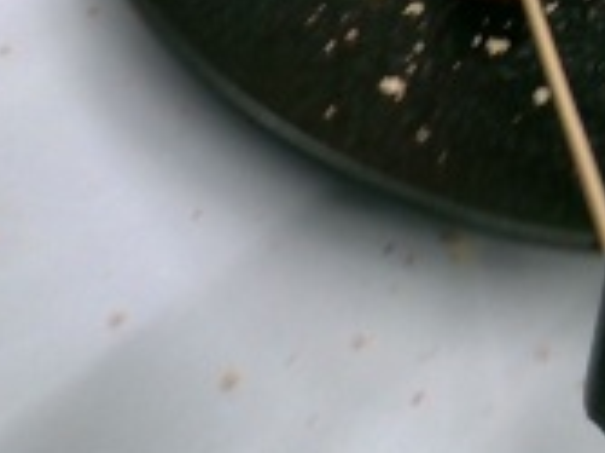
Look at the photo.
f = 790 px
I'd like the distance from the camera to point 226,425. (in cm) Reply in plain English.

Point 226,425 lies at roughly 14.2 cm from the camera.

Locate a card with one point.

I don't see any card in this image.

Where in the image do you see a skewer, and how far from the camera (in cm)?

563,110, 16.7 cm

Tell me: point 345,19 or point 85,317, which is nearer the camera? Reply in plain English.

Comparing point 345,19 with point 85,317, the nearer to the camera is point 85,317.

